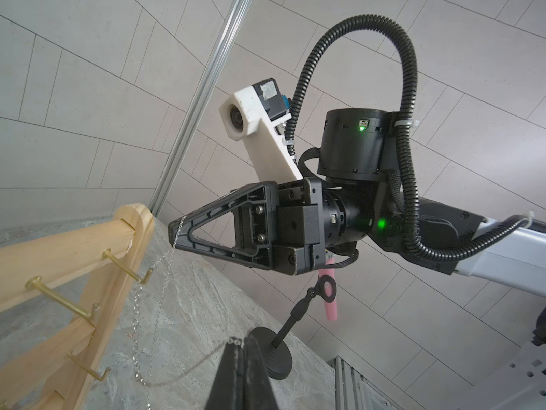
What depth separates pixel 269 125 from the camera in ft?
0.658

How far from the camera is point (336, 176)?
9.95 inches

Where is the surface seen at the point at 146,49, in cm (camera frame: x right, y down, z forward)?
(-26.9, -30.7, 46.5)

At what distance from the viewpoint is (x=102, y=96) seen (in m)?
0.430

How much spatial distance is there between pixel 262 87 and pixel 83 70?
15.64 inches

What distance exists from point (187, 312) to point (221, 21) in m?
0.683

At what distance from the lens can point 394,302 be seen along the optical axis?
61.0cm

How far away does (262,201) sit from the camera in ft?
0.618

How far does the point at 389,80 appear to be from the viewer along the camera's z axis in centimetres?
58.2

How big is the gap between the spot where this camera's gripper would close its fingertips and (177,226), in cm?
9.9

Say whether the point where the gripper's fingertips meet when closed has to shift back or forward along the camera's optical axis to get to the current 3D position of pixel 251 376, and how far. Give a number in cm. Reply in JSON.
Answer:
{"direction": "back", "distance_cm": 2.5}

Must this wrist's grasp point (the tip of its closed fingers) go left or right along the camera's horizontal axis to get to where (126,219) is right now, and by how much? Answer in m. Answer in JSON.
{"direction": "left", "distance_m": 0.087}

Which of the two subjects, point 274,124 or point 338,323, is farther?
point 338,323

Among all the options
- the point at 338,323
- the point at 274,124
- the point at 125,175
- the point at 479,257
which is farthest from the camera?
the point at 338,323

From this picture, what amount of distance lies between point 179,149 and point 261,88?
57.9 centimetres

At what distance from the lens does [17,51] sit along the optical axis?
0.296 m

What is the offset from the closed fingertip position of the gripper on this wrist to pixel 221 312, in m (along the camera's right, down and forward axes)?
(-0.111, 0.183, 0.425)

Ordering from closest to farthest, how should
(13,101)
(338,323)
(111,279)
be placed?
(111,279)
(13,101)
(338,323)

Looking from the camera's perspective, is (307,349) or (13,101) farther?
(307,349)

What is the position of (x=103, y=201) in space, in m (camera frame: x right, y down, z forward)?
(-0.449, -0.009, 0.553)

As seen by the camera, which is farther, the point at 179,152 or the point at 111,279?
the point at 179,152

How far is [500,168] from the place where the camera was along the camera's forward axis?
0.551 m

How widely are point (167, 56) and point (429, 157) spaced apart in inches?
25.17

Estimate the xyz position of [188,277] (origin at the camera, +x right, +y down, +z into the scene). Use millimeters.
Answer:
(-216, 173, 550)

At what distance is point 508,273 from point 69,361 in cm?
41.1

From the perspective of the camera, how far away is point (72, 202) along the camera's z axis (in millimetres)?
479

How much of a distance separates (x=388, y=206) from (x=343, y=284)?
1.421ft
